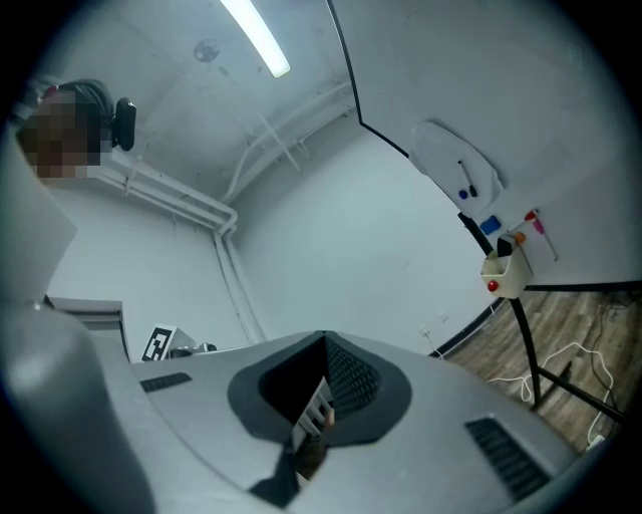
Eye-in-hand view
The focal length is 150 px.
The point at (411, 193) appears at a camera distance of 5.3 feet.
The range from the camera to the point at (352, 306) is 5.2 feet.
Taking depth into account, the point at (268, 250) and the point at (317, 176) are 4.2 feet apart.
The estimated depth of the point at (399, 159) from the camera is 5.7 feet.
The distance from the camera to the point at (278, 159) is 7.6 feet.
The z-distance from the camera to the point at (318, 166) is 6.8 feet.
